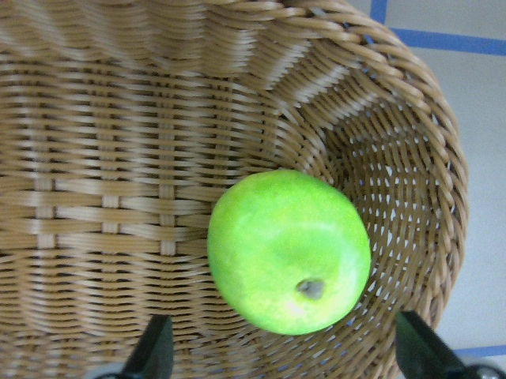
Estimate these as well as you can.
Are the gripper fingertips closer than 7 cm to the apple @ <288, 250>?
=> yep
